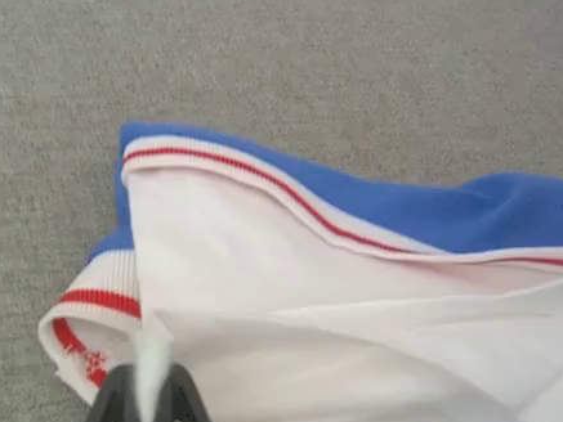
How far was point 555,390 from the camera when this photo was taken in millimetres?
174

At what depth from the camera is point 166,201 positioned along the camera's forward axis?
0.169 metres

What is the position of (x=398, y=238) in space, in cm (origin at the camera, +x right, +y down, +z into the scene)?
(3.4, 0.9, 19.8)

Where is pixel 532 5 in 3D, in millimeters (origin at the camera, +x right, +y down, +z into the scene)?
(133, -108, 392)

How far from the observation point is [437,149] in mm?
259

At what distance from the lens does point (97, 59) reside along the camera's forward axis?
0.737ft

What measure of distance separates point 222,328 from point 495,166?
160 mm

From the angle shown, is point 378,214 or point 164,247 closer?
point 164,247

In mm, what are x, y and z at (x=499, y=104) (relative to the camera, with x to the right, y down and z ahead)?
(91, -43, 300)

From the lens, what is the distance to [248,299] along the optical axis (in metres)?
0.157

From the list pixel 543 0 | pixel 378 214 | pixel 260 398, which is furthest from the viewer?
pixel 543 0

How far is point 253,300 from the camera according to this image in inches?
6.19

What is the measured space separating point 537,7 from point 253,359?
1.049 ft

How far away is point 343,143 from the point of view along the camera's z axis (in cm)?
24.0

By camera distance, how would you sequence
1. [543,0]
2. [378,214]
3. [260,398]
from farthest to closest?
[543,0] → [378,214] → [260,398]

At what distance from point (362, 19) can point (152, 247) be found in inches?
7.47

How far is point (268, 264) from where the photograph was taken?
0.167 metres

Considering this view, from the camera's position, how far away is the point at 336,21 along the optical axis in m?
0.301

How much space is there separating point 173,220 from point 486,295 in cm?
9.3

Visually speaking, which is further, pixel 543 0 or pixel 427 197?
pixel 543 0

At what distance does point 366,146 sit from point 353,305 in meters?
0.095

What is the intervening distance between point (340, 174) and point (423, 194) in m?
0.030
